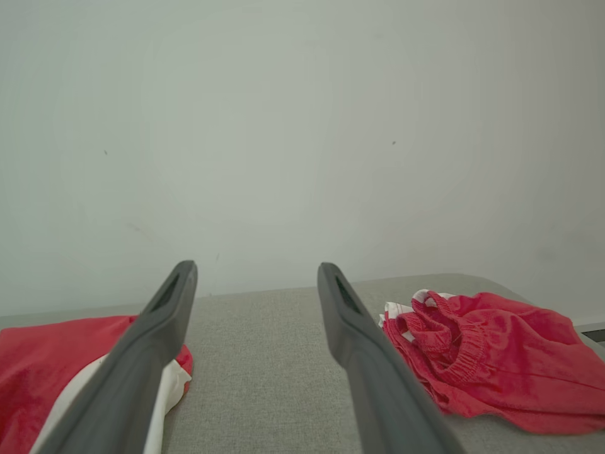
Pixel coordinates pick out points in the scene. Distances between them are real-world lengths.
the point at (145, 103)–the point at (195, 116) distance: 9.6 centimetres
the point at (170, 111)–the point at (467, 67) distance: 55.2 centimetres
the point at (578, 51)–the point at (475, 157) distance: 26.2 centimetres
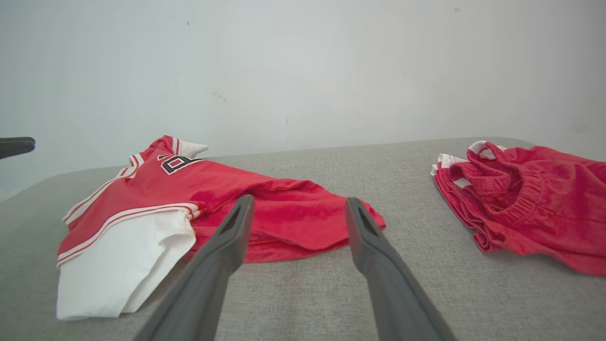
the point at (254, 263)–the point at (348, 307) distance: 8.5 centimetres
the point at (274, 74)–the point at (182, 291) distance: 54.3 centimetres
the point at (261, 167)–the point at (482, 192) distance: 27.7 centimetres
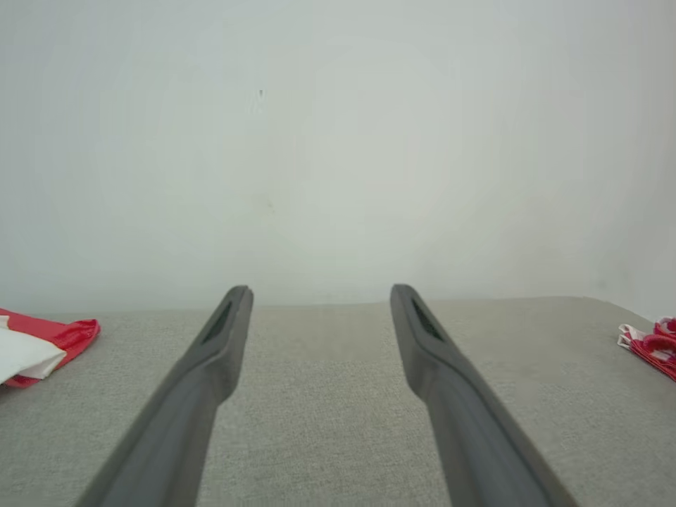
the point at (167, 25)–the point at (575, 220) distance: 85.1 centimetres
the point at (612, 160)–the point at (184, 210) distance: 85.7 centimetres
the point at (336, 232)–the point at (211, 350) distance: 52.8 centimetres
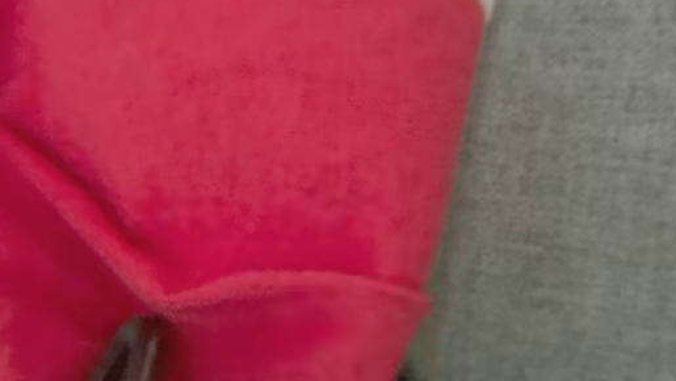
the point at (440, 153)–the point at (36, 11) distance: 5.7 centimetres
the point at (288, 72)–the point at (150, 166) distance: 2.2 centimetres
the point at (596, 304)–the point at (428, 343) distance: 2.2 centimetres
